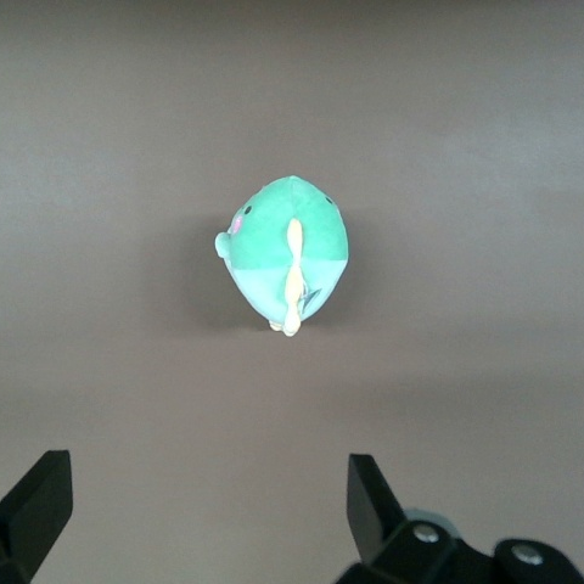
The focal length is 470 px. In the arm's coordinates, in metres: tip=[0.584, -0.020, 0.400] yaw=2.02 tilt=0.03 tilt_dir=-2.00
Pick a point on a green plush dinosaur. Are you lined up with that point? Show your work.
Green plush dinosaur: pixel (286, 248)
Going straight down, the gripper lands at: (239, 312)
Gap right in the image ≈ 0.042 m
Gap up in the image ≈ 0.075 m
Image right, in the arm's axes = (cos(yaw), sin(yaw)) = (cos(2.02), sin(2.02)) = (-0.434, 0.901)
Image up, in the arm's axes = (-sin(yaw), cos(yaw)) = (-0.901, -0.434)
Move = gap right × image right + gap up × image up = 0.042 × (-0.434, 0.901) + 0.075 × (-0.901, -0.434) = (-0.086, 0.005) m
Target = tip + move = (0.584, -0.020) + (-0.086, 0.005) = (0.498, -0.015) m
Length of the move = √((-0.086)² + 0.005²) = 0.086 m
Lined up (within 0.02 m)? 0.086 ≥ 0.02, so no
